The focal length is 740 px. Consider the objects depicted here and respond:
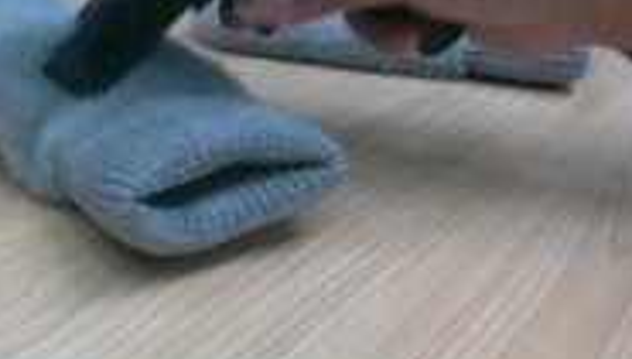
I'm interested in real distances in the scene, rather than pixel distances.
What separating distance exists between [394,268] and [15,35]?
173 mm

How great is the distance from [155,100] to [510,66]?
214mm

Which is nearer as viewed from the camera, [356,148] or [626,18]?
[626,18]

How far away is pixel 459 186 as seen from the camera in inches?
11.75

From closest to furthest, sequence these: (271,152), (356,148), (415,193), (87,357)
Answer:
(87,357), (271,152), (415,193), (356,148)

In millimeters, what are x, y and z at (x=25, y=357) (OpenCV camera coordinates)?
(-77, 47, 191)

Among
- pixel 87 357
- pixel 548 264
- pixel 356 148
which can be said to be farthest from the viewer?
pixel 356 148

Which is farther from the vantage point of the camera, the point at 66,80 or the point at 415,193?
the point at 415,193

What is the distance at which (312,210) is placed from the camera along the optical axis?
274 millimetres

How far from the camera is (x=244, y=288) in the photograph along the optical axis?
0.746 feet

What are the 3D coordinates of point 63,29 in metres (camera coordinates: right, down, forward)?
(-0.102, -0.061, 0.289)

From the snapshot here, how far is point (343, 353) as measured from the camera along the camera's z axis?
0.20 m

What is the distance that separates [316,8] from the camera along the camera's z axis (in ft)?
0.82

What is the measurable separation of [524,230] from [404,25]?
3.34 inches

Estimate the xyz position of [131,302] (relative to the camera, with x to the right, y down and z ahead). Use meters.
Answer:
(-0.055, 0.036, 0.215)

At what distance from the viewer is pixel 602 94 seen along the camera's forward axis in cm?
40.4

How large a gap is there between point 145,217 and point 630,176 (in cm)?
20.5

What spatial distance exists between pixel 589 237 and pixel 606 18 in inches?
2.98

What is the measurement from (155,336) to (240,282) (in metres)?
0.04

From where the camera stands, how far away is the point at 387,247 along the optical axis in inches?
9.99

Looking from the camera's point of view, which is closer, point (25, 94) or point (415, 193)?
point (25, 94)

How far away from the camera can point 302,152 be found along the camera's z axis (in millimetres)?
238

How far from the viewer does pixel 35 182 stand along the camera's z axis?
25.7 centimetres
